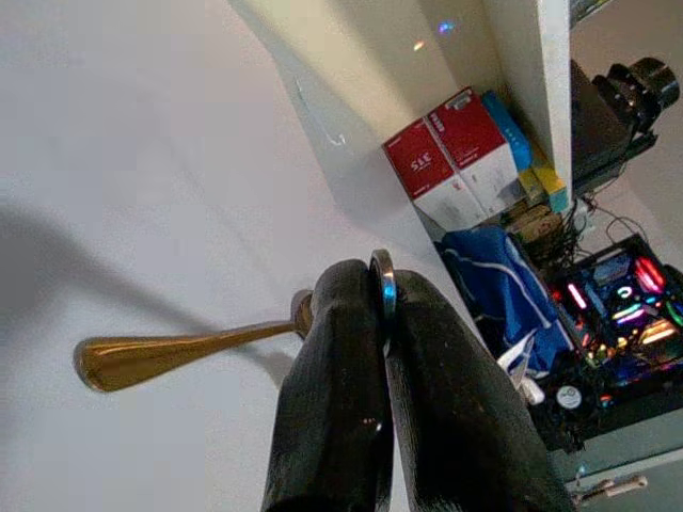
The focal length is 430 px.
Is point x=253, y=81 more remote from the camera than point x=381, y=159?
a) Yes
b) No
Answer:
b) No
Which one's nearer, point x=640, y=77 or point x=233, y=248?
a) point x=640, y=77
b) point x=233, y=248
Answer:
b) point x=233, y=248
Can you estimate how far point x=233, y=248 is from point x=381, y=159?
a) 36.8 cm
b) 23.2 cm
c) 58.4 cm
Answer:
c) 58.4 cm
Camera-wise, point x=227, y=249 or point x=505, y=211, which is closer?
a) point x=505, y=211
b) point x=227, y=249
Answer:
b) point x=227, y=249
Where along the depth axis is point x=298, y=239, counting from the camera?
a) 30.7 cm
b) 19.5 cm
c) 12.4 cm
Answer:
a) 30.7 cm
need distance point x=298, y=239 to point x=640, y=77
a) 142.8 cm
b) 97.6 cm
c) 209.0 cm
d) 305.8 cm
Answer:
b) 97.6 cm
Please give distance of point x=505, y=211 from point x=253, y=81.
a) 9.8 cm
b) 94.9 cm
c) 44.5 cm
d) 20.8 cm
Answer:
b) 94.9 cm
